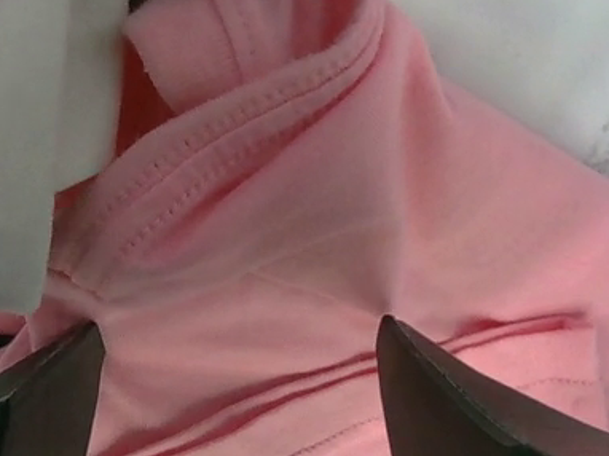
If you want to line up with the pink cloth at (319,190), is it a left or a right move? Right, that's it.
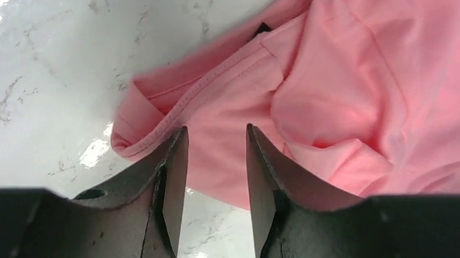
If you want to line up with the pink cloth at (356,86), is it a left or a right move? Right, that's it.
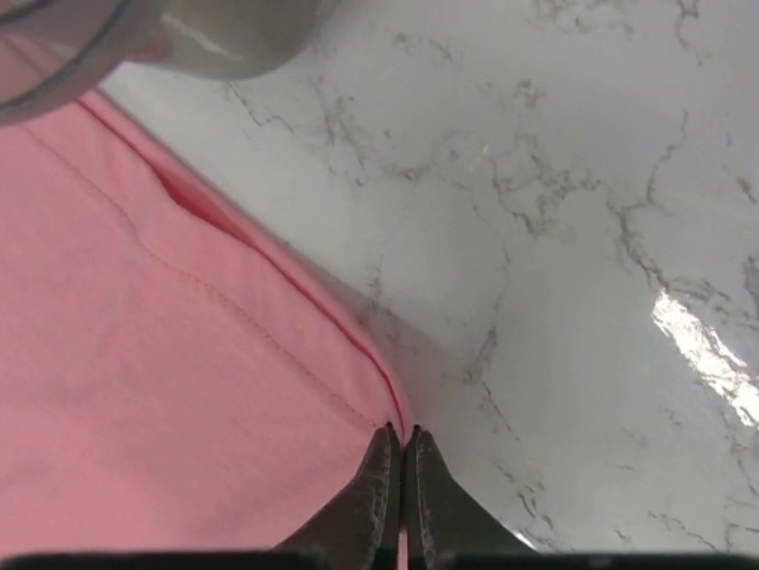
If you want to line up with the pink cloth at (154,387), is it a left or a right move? Left, that's it.
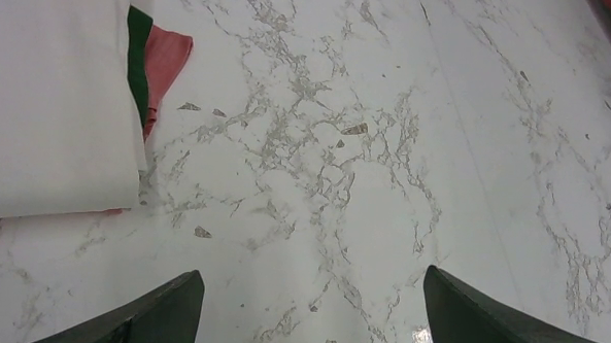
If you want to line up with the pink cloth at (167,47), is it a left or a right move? Left, that's it.
